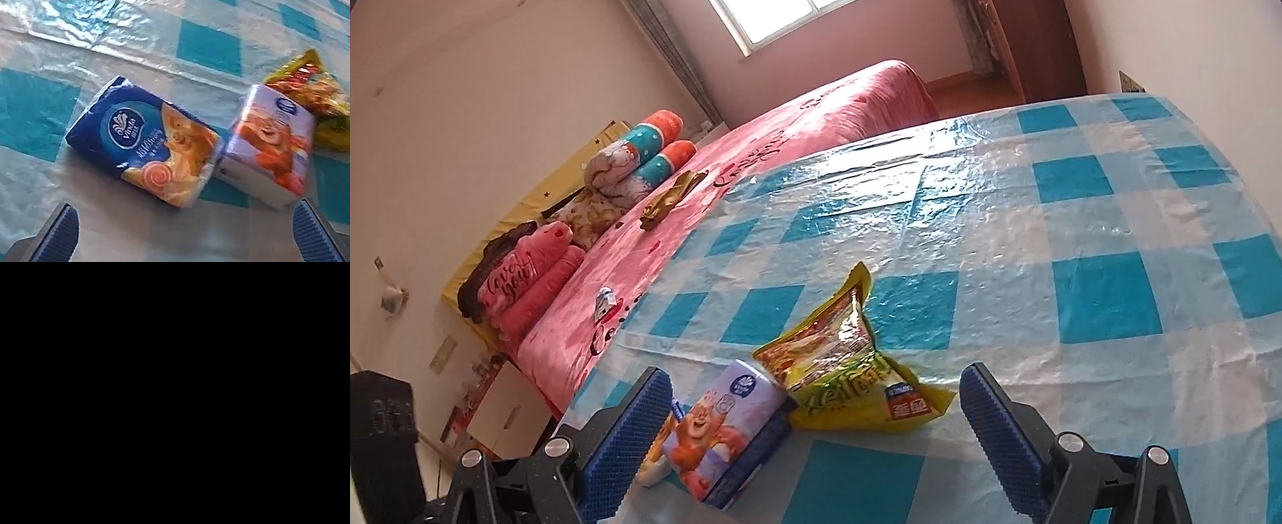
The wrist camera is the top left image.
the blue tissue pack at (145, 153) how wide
7.9 centimetres
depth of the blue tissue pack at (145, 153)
17.2 centimetres
